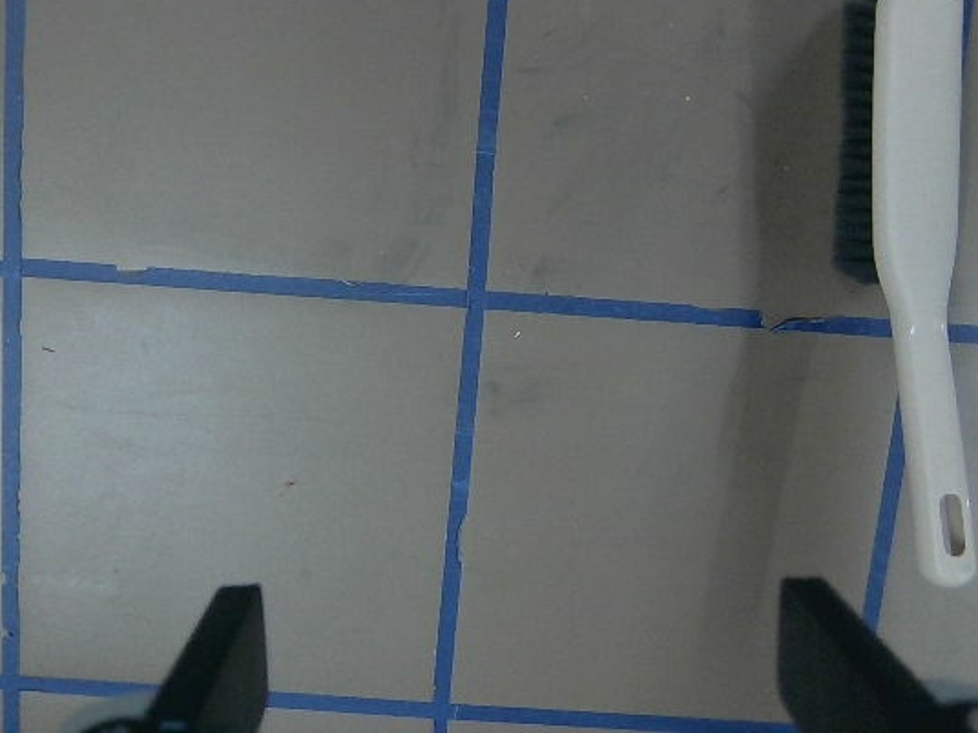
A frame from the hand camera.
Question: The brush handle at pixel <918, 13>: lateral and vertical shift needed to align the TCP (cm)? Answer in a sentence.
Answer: For the TCP to aim directly at the brush handle at pixel <918, 13>, the required in-plane correction is 19.7 centimeters to the right and 16.5 centimeters up.

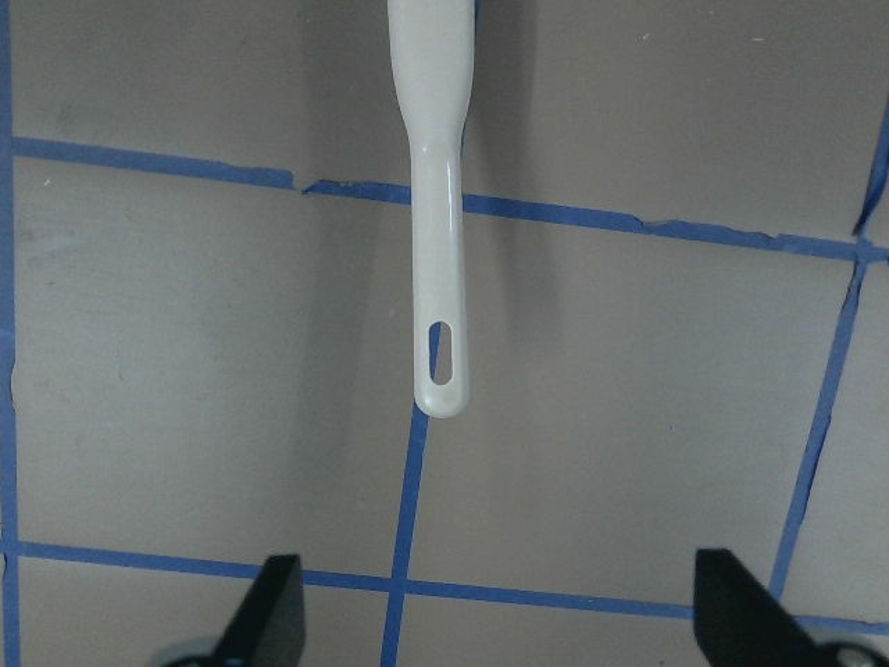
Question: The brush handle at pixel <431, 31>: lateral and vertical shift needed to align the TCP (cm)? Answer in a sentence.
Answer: For the TCP to aim directly at the brush handle at pixel <431, 31>, the required in-plane correction is 2.0 centimeters to the left and 18.1 centimeters up.

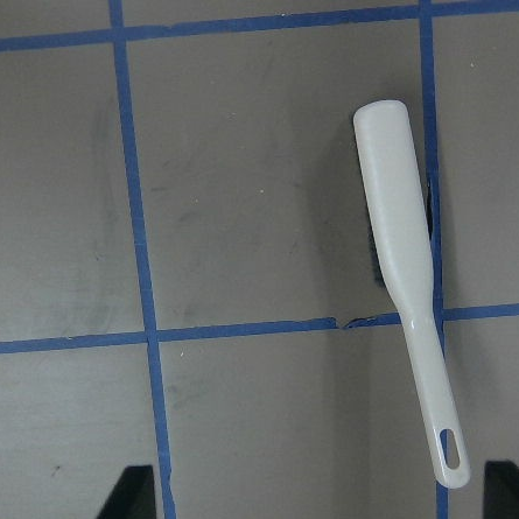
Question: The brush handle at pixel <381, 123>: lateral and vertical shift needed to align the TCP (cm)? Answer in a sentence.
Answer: For the TCP to aim directly at the brush handle at pixel <381, 123>, the required in-plane correction is 6.0 centimeters to the right and 14.7 centimeters up.

